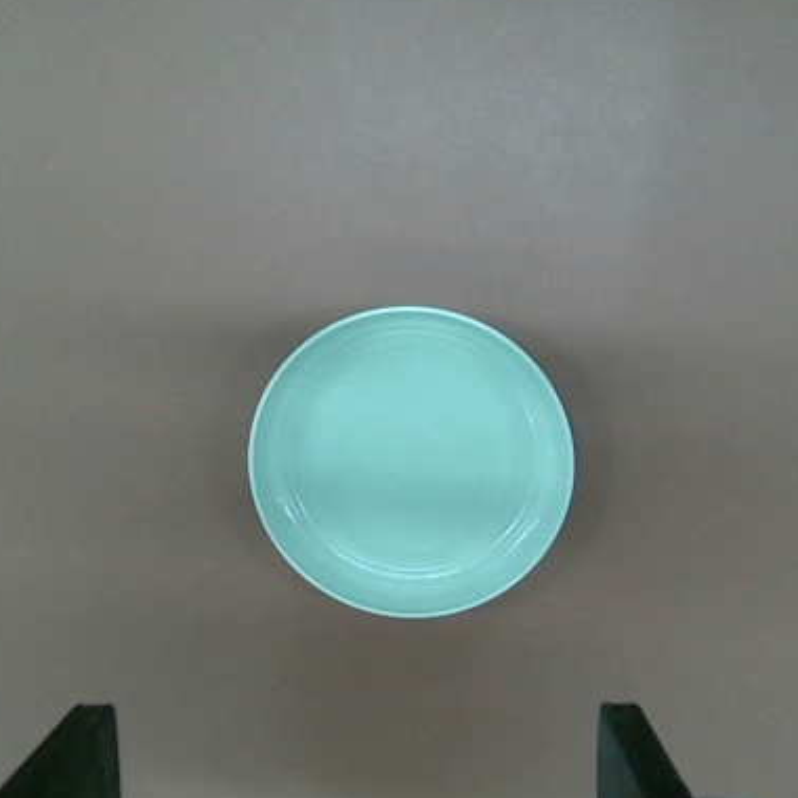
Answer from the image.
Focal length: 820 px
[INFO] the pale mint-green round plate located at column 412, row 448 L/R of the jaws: right
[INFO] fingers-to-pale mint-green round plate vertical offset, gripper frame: 1 cm up
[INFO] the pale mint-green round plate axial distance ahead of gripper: 35 cm
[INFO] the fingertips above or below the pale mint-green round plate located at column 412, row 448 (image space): below
